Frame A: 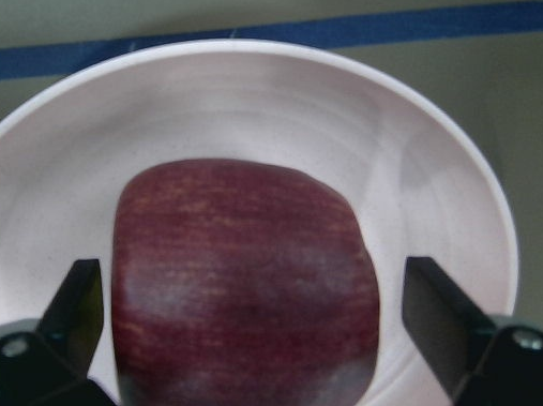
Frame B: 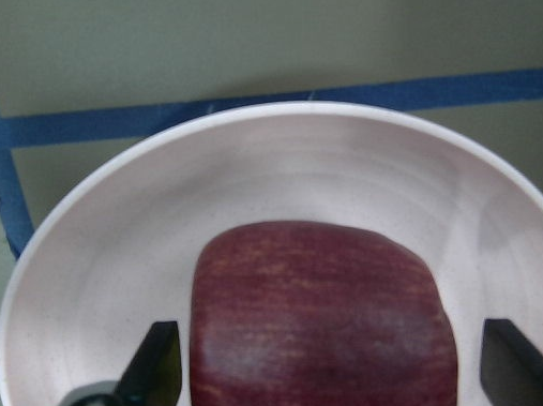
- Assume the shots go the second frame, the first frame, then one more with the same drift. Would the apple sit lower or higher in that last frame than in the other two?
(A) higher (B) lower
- (A)
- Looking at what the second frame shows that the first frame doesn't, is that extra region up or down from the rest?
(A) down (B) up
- (B)
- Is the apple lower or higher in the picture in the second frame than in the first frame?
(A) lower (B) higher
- (A)
